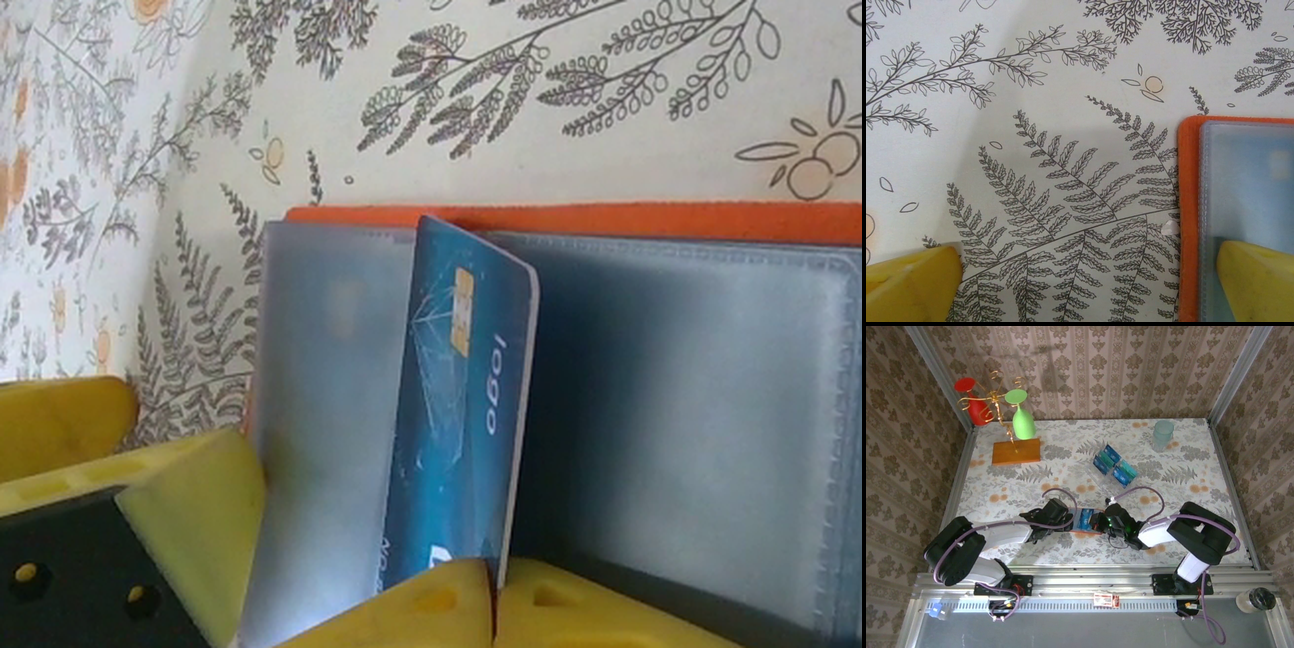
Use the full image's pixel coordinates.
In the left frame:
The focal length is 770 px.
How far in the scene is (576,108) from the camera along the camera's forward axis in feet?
0.366

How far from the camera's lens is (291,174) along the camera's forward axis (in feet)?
0.578

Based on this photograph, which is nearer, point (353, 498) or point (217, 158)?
point (353, 498)

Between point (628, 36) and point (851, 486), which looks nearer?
point (851, 486)

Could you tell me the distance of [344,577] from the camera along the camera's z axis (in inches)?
5.49

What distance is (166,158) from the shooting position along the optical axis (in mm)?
236

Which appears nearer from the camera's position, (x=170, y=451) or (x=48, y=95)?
(x=170, y=451)

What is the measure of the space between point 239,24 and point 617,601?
0.579 feet

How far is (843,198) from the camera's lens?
81 millimetres

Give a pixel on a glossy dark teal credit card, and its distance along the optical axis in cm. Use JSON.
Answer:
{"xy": [461, 408], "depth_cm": 9.9}

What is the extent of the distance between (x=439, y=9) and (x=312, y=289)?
0.056 m

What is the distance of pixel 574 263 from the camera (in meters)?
0.099

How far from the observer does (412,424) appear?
11.5 cm

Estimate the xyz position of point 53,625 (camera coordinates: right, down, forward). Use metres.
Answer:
(-0.057, 0.046, 0.121)

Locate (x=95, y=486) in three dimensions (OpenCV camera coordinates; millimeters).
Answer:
(-55, 27, 132)

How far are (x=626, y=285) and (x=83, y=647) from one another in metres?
0.100

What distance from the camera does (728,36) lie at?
9.3 cm

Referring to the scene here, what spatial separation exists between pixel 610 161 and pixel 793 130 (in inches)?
1.04
